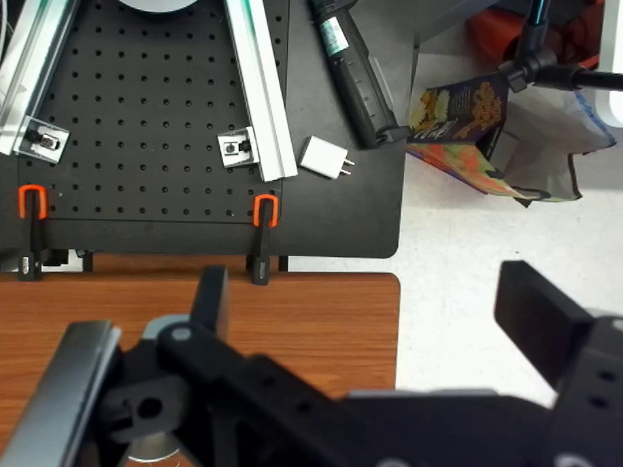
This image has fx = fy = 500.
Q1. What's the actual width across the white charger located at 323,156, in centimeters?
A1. About 5.2 cm, judging by the image.

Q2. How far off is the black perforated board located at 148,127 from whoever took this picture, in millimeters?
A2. Somewhere near 579 mm.

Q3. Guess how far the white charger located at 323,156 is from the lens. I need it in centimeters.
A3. I'd say 59.3 cm.

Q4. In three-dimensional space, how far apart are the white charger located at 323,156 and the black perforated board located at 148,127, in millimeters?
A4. Close to 207 mm.

